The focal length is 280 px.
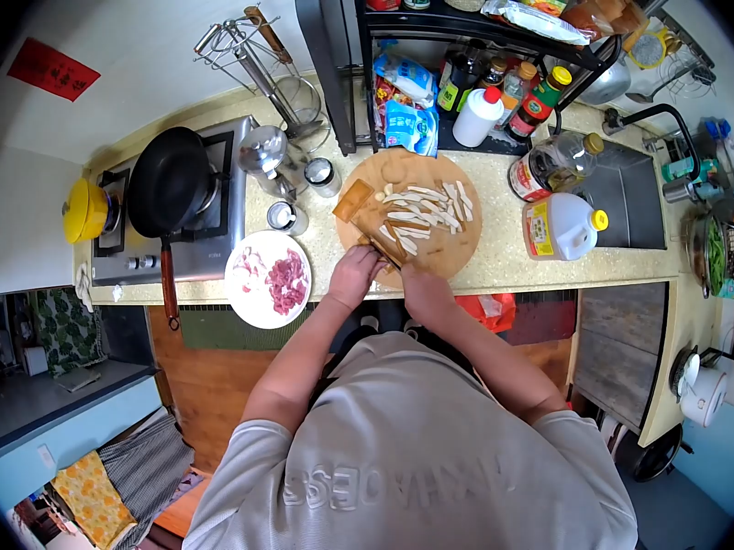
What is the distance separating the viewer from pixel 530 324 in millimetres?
1512

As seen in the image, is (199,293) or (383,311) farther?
(383,311)

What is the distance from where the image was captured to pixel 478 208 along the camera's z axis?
59.9 cm

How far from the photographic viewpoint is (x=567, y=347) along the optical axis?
1444 millimetres

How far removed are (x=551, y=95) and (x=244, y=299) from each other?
797 mm

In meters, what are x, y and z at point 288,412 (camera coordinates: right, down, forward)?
(-0.114, 0.197, 0.361)

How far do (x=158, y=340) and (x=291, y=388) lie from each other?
1.86 meters

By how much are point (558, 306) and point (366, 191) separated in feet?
4.89

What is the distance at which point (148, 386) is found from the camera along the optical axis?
134.5 centimetres

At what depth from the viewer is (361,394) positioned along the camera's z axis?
1.132 feet

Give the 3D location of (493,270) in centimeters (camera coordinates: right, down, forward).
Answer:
(29.8, -1.3, 62.0)

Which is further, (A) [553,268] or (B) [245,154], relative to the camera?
(A) [553,268]

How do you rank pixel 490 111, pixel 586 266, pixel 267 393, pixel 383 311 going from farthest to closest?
pixel 383 311 → pixel 586 266 → pixel 490 111 → pixel 267 393

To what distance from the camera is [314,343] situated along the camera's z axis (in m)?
0.47

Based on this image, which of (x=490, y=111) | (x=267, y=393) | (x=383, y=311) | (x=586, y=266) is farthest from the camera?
(x=383, y=311)

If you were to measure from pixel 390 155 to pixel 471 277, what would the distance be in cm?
34.0

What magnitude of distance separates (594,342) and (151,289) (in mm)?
2038

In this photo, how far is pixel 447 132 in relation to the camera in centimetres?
58.6

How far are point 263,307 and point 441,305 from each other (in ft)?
1.35

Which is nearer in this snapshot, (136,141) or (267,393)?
(267,393)

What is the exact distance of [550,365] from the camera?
148.4 cm

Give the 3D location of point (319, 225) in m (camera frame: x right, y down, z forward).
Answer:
(-0.111, -0.116, 0.650)

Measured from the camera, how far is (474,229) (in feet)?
1.98
